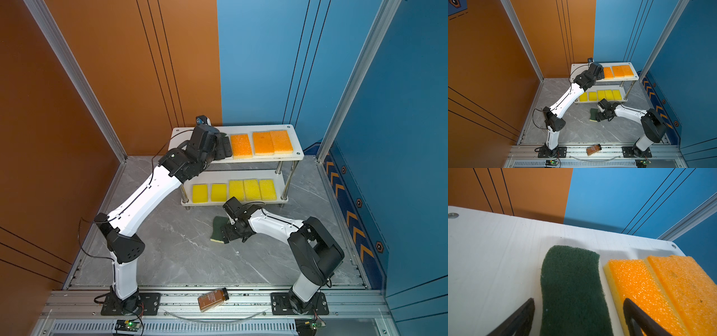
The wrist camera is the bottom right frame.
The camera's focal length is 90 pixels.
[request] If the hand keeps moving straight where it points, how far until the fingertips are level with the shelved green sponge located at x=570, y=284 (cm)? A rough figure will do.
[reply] approx. 1 centimeter
